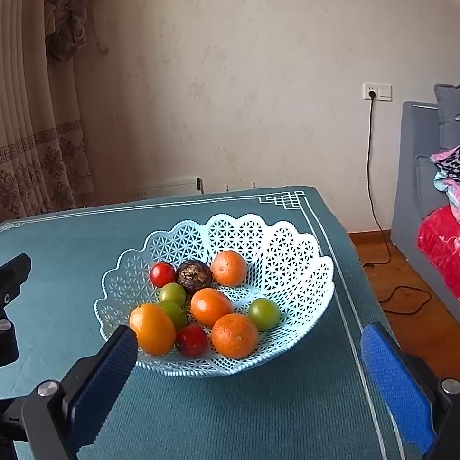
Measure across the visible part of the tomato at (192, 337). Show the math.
Physical span: about 2.8 cm
Edge pixels: (192, 324), (192, 357)
Apparent span = 357 - 324 = 33 px
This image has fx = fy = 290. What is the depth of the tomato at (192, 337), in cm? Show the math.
Depth = focal length * physical span / apparent span = 290 * 2.8 / 33 = 24.6 cm
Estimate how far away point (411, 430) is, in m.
0.063
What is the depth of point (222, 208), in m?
0.518
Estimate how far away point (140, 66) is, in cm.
116.7
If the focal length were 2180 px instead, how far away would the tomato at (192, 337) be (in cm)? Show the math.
Depth = focal length * physical span / apparent span = 2180 * 2.8 / 33 = 185.0 cm
